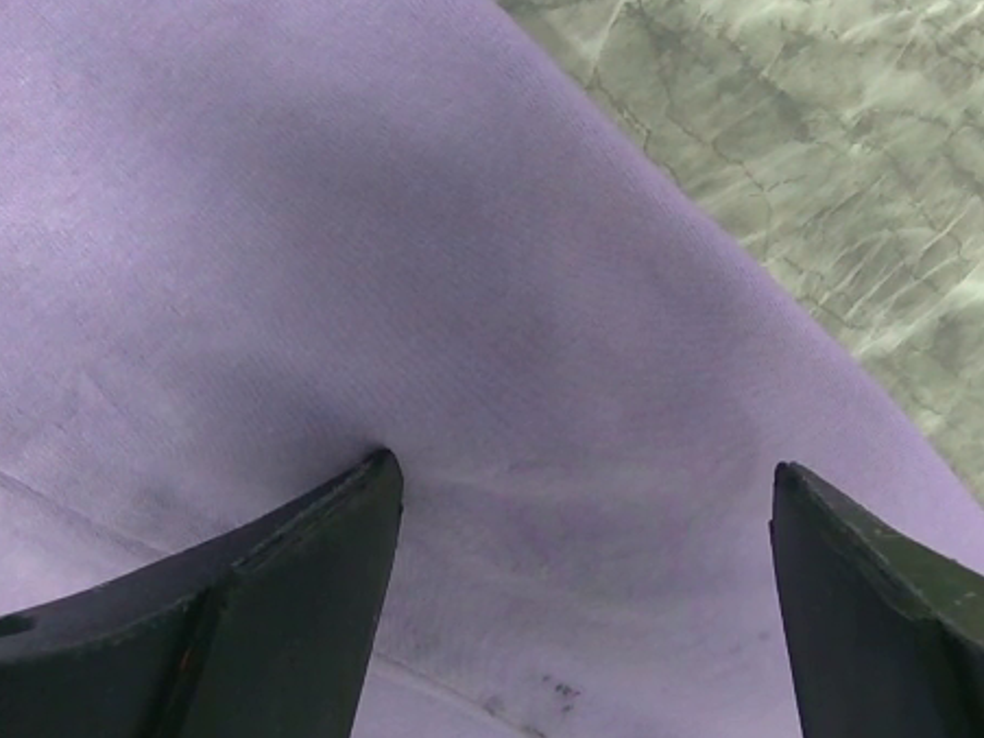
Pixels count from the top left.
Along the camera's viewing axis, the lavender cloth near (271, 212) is 13 centimeters out.
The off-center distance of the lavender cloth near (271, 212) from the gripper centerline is 5 centimeters left.
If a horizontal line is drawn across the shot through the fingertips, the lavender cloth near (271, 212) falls above it.
